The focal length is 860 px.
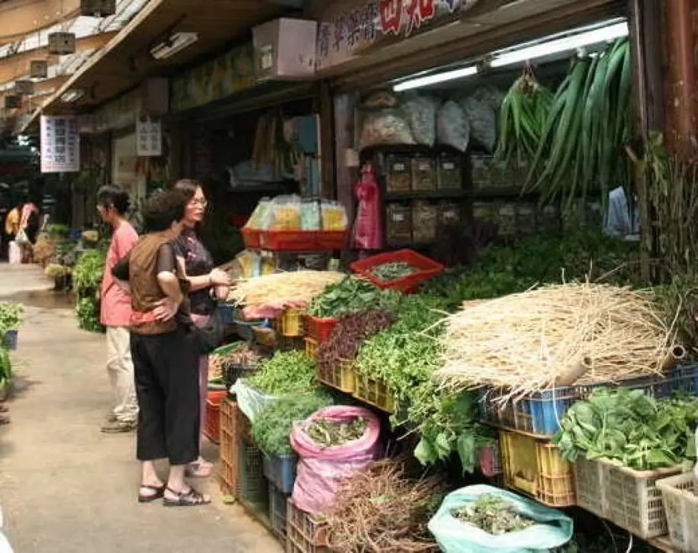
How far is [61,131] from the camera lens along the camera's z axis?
17.8 meters

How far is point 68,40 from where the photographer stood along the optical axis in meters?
10.6

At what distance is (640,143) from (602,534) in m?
1.81

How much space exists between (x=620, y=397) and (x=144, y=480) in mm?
3500

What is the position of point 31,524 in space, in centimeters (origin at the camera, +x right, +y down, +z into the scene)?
(-188, 146, 507)

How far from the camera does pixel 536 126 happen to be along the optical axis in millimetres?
4648

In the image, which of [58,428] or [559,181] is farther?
[58,428]

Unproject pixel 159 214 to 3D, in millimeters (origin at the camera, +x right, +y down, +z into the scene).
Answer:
(-1139, -372, 5172)

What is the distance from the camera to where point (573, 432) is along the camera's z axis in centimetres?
278

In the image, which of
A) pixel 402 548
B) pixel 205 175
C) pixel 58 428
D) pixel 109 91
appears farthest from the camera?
pixel 109 91

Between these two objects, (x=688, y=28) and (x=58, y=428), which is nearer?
(x=688, y=28)

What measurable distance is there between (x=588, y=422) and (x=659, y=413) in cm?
25

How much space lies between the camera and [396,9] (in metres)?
5.52

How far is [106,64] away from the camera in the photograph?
11.2 m

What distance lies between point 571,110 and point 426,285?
1.42m

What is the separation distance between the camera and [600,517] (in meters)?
2.78

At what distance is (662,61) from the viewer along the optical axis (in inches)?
156

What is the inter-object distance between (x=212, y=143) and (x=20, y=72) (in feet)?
17.9

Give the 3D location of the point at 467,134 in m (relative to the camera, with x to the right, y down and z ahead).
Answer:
(0.96, -1.15, 6.95)

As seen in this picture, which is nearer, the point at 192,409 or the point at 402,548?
the point at 402,548

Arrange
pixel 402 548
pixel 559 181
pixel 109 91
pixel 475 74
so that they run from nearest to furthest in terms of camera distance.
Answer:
pixel 402 548, pixel 559 181, pixel 475 74, pixel 109 91

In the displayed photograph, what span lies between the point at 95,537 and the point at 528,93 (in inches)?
136

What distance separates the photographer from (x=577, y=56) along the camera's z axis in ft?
15.0
